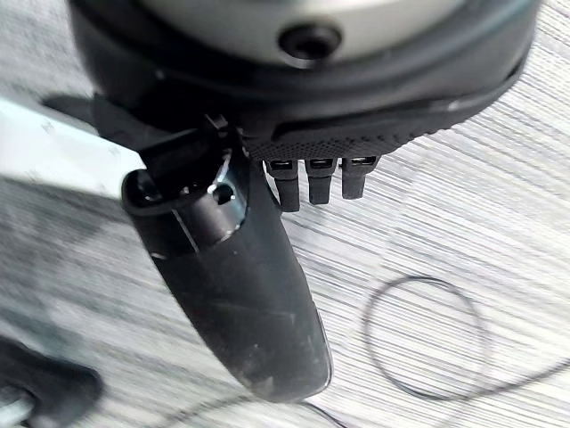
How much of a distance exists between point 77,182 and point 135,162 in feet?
0.152

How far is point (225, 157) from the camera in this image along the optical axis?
6.3 centimetres

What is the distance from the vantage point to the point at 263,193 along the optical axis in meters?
0.073

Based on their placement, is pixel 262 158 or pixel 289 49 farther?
pixel 262 158

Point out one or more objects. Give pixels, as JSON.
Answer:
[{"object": "striped floor", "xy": [463, 177]}]

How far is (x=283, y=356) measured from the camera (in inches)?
3.26

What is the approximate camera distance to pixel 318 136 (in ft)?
0.216

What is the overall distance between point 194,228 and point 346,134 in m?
0.042

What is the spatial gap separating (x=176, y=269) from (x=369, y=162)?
0.289ft

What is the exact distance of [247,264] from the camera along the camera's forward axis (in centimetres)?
6.8

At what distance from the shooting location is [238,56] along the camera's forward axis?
0.156 feet

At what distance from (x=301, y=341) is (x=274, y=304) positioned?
0.018 m

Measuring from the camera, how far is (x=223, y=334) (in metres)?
0.074

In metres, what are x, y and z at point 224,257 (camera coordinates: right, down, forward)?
(-0.015, 0.008, 0.065)

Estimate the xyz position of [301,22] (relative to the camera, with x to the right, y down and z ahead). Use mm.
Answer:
(3, -32, 44)

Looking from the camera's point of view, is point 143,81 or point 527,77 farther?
point 527,77

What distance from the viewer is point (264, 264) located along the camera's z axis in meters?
0.072

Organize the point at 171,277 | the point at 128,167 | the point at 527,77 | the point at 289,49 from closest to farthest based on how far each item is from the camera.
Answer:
the point at 289,49
the point at 171,277
the point at 128,167
the point at 527,77
